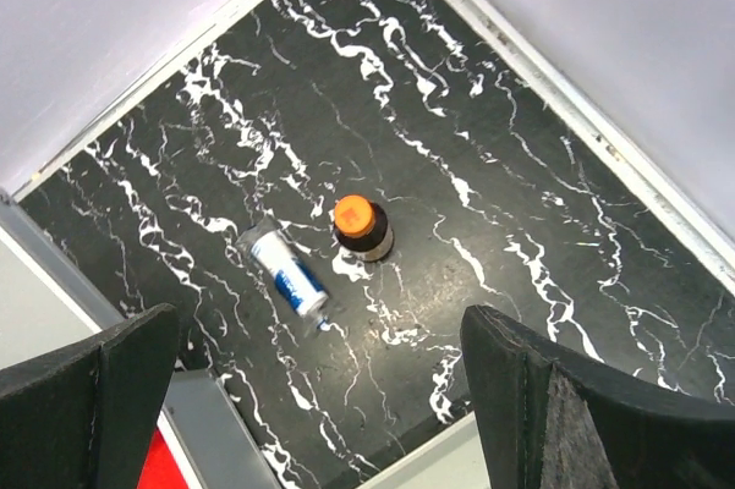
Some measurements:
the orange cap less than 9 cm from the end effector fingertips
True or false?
False
